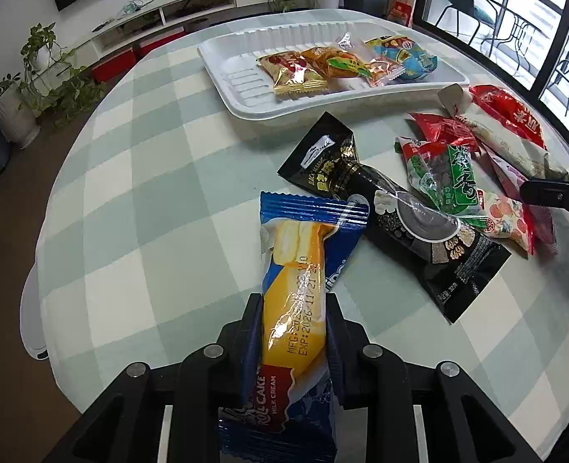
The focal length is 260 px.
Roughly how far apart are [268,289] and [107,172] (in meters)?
0.194

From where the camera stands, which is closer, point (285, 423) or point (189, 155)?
point (285, 423)

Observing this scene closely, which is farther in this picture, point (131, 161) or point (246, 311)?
point (131, 161)

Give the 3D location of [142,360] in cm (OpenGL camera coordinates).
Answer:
(-8.4, -7.4, -12.1)

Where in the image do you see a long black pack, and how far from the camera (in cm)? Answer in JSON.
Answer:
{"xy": [401, 223], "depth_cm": 12.5}

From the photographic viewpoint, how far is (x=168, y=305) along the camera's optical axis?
137 mm

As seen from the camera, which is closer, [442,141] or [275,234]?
[275,234]

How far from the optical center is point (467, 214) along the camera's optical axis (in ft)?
0.476

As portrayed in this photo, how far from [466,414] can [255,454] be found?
0.078m

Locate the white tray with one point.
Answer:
(233,81)

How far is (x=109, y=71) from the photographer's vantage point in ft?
4.047

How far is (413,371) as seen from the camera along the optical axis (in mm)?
65

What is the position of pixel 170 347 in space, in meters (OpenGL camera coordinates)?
(-0.065, -0.065, -0.125)

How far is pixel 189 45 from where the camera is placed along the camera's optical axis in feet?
1.011

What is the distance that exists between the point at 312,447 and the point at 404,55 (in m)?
0.336

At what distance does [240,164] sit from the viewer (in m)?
0.182

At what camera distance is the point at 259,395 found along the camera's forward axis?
8.3 centimetres

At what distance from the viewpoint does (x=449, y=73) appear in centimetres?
22.6

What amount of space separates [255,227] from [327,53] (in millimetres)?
187
